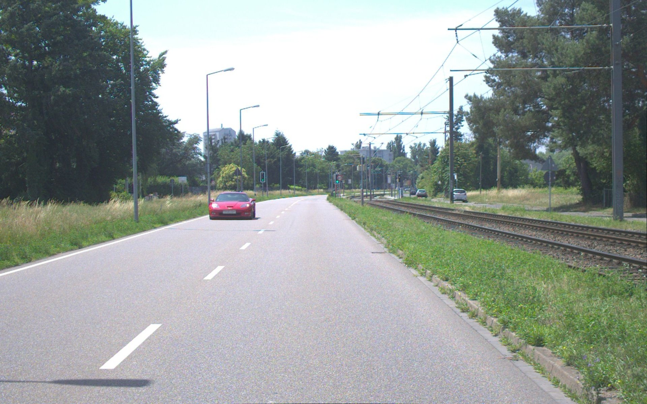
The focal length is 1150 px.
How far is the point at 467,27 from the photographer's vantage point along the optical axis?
42.6 meters

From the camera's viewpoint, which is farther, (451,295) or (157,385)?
(451,295)

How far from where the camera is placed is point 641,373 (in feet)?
26.4

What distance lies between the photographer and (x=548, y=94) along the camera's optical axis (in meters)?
76.1

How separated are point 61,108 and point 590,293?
69268 mm

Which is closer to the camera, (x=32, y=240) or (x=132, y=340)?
(x=132, y=340)

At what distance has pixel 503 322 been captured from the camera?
1208 cm

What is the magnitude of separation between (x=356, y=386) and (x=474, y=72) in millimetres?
34790

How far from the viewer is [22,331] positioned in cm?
1211

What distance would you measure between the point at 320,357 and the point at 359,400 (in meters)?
2.09

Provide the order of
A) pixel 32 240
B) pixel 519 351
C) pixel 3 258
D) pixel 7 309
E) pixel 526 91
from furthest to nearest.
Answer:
pixel 526 91
pixel 32 240
pixel 3 258
pixel 7 309
pixel 519 351

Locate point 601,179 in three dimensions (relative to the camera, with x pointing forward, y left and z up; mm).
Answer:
(79342, -19235, 1284)

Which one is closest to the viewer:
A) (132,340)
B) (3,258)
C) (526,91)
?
(132,340)

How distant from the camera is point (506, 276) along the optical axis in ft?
50.9

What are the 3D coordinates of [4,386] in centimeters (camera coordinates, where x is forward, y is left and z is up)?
(875, 240, -142)

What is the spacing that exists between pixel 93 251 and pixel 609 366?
19411mm

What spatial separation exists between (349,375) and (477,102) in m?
71.4

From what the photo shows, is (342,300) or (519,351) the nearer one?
(519,351)

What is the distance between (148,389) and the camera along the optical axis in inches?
344

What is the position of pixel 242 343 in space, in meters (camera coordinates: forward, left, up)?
(11.18, 0.77, -1.40)

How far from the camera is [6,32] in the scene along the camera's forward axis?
79.1 m

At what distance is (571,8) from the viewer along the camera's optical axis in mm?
76053

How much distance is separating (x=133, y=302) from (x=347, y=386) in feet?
22.6
